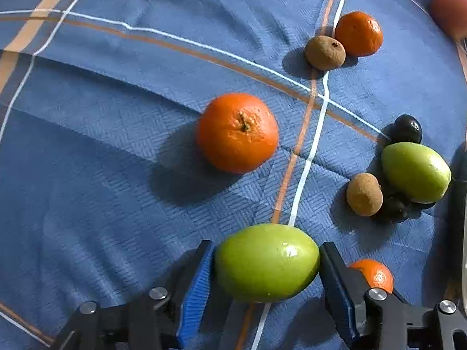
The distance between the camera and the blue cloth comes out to 10.9 cm.
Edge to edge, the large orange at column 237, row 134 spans 3.7 cm.
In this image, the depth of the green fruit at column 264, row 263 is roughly 9.7 cm.
